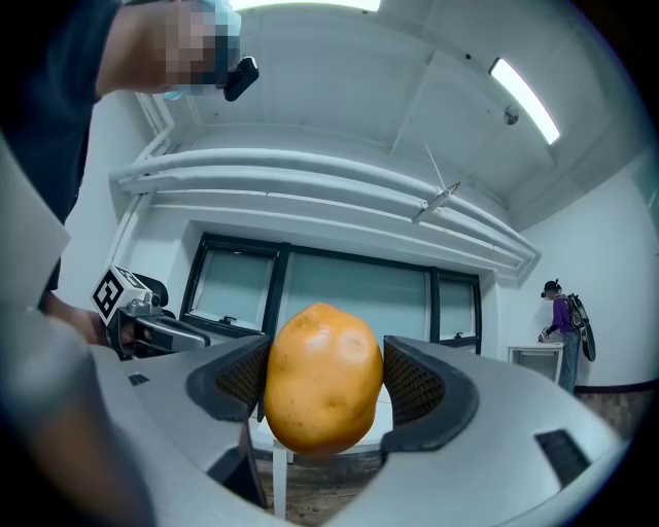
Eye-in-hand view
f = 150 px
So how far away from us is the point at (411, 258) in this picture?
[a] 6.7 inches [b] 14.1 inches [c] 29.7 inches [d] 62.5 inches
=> [d] 62.5 inches
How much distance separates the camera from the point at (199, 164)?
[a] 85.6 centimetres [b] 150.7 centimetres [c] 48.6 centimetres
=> [a] 85.6 centimetres
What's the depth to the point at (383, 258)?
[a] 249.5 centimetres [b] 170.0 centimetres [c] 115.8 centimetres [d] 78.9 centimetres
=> [b] 170.0 centimetres
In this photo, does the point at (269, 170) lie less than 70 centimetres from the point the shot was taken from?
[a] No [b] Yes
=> [a] No
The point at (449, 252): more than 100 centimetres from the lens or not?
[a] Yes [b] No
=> [a] Yes
